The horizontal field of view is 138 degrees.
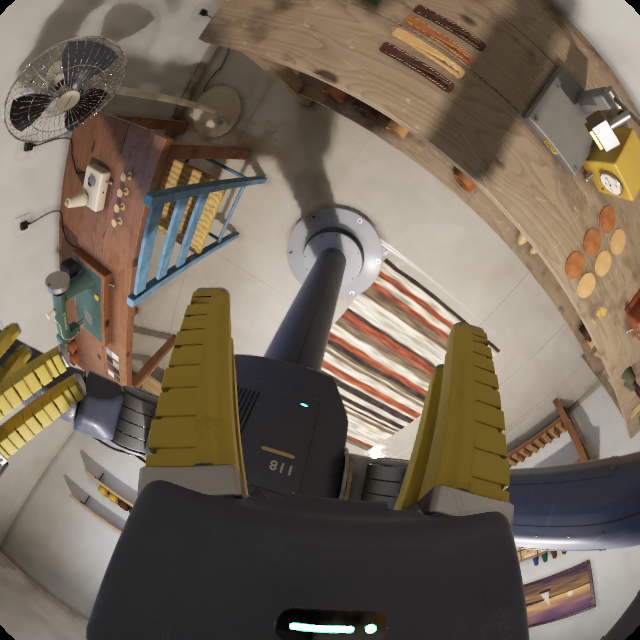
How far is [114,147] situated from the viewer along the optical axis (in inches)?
23.53

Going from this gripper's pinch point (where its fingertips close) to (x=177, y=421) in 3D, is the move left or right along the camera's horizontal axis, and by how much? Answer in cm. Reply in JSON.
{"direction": "left", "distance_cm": 4.9}

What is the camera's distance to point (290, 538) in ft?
0.126

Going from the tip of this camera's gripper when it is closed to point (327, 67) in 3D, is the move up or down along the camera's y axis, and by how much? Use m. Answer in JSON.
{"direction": "up", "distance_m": 0.523}

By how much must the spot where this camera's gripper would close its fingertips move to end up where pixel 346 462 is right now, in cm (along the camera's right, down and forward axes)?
(2.8, 19.9, 20.6)

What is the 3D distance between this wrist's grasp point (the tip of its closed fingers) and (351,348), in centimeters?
167.7

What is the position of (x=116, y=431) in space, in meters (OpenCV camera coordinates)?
(-0.356, 0.195, 0.342)

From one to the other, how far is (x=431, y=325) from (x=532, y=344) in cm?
87.6

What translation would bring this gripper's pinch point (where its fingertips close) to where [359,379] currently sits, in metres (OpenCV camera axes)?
(0.283, 0.433, 1.789)

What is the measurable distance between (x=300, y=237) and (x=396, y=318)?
0.765 m

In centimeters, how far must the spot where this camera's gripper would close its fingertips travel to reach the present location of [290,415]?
31.3

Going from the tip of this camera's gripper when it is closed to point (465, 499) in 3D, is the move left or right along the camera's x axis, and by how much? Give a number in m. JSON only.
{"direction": "right", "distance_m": 0.025}

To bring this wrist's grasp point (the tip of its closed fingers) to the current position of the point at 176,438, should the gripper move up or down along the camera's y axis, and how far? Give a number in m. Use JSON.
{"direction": "down", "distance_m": 0.020}

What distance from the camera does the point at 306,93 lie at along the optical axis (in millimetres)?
852

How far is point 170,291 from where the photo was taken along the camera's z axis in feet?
5.961

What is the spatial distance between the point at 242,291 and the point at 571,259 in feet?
5.616

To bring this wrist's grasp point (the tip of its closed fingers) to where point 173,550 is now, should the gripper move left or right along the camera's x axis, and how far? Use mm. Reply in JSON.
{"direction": "left", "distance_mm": 38}

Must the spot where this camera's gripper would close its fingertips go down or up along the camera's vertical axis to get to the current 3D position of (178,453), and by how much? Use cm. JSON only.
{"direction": "down", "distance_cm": 2.3}

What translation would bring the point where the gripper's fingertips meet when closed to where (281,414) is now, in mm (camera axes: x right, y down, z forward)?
(-73, 144, 268)

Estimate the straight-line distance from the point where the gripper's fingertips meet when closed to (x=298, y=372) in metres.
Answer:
0.374
